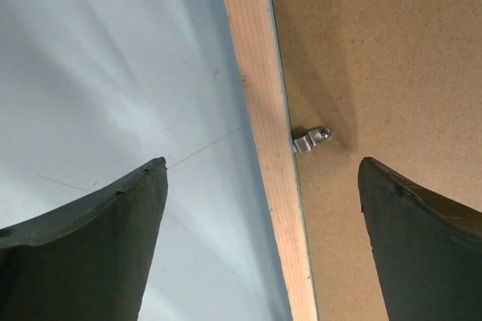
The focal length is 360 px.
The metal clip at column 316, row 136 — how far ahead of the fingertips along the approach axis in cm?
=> around 1.3 centimeters
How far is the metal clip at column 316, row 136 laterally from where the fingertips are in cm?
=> right by 2.3 centimeters
